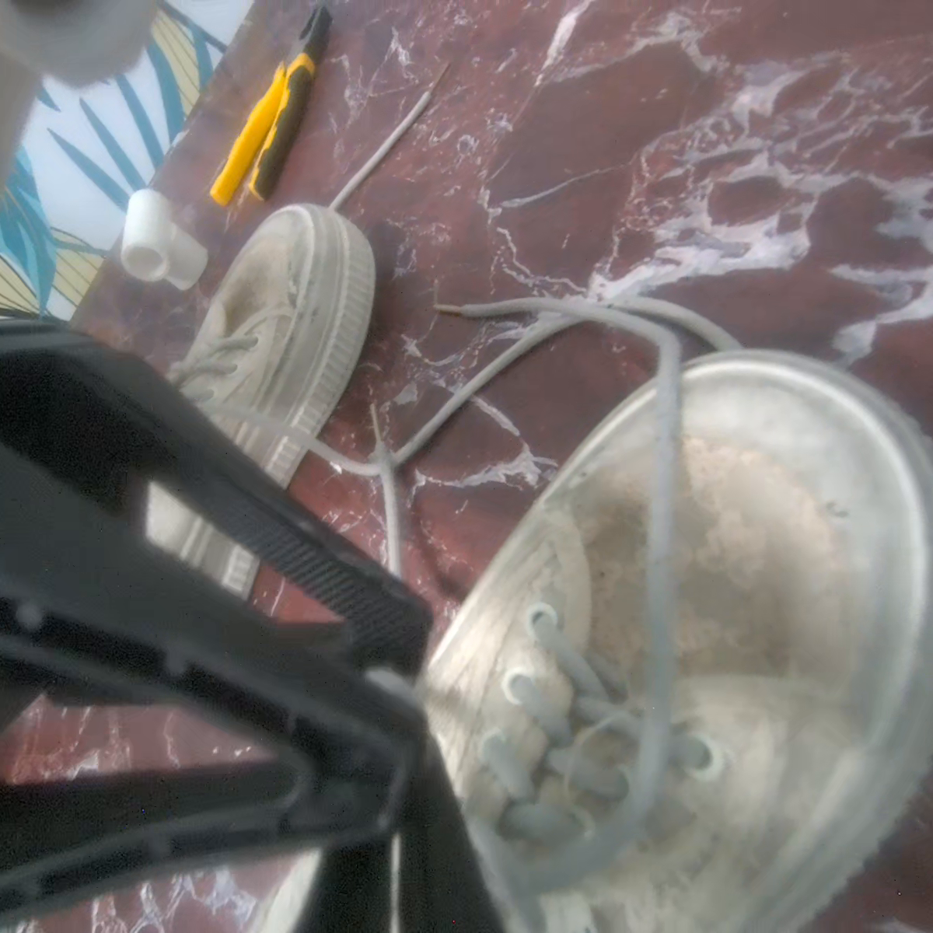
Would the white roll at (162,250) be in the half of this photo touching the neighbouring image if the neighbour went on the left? yes
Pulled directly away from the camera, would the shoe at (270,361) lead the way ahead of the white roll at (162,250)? no
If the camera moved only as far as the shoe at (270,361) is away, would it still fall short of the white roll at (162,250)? yes
